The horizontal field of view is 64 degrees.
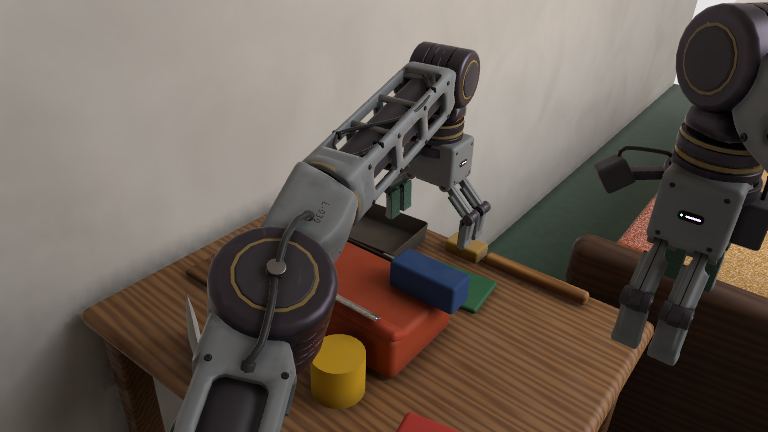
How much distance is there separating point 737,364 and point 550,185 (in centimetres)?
210.8

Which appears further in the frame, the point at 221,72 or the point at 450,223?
the point at 450,223

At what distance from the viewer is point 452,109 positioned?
30.28 inches

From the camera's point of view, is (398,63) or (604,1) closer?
(398,63)

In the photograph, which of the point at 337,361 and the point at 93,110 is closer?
the point at 337,361

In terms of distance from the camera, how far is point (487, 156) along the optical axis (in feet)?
7.915

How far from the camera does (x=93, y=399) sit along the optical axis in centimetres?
124.8

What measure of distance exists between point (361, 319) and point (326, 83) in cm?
72.3

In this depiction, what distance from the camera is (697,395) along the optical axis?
1.205m

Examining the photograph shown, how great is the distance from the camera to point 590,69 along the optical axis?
10.048ft

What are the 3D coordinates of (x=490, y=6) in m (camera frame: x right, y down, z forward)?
(0.353, -0.695, 2.020)

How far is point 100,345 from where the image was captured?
1.216m

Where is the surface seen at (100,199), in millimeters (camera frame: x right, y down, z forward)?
(-514, -30, 1105)

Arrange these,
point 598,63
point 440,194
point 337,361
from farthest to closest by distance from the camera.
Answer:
1. point 598,63
2. point 440,194
3. point 337,361

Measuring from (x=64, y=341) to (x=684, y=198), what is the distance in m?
1.105

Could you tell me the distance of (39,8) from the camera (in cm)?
91.5

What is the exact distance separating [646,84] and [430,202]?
2.661 metres

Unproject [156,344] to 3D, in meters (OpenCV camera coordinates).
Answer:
(-0.389, 0.220, 1.043)

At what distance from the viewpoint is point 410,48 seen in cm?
173.1

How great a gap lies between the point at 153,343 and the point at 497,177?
70.75 inches

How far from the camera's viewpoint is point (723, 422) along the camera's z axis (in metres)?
1.193

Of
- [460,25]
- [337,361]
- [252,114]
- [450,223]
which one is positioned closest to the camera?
[337,361]

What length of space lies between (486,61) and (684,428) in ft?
4.392
